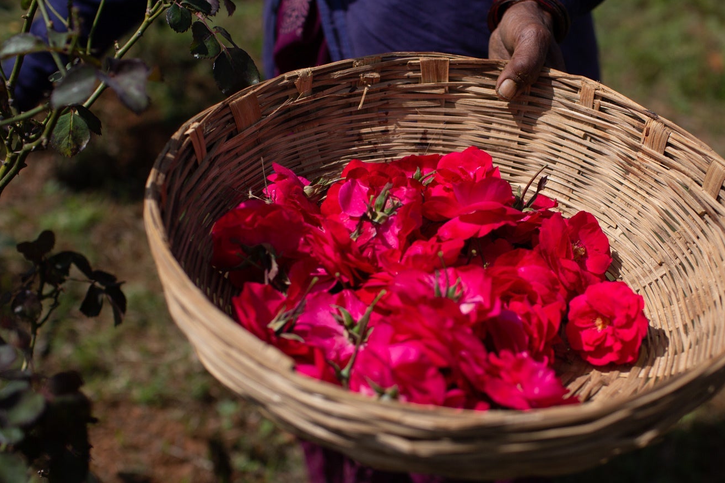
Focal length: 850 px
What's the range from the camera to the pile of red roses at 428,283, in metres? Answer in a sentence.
The pile of red roses at 428,283 is at a depth of 0.64 m.

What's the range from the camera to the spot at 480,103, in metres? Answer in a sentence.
The spot at 480,103 is at a depth of 0.79 m.

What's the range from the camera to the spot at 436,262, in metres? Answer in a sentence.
The spot at 436,262 is at a depth of 0.66 m.

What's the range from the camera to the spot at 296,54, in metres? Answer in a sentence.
The spot at 296,54 is at a depth of 0.87 m.

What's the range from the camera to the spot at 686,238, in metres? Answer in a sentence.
The spot at 686,238 is at a depth of 0.71 m.

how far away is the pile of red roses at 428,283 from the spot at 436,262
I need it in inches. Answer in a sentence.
The estimated distance from the pile of red roses at 428,283 to the spot at 436,262 is 1 in.

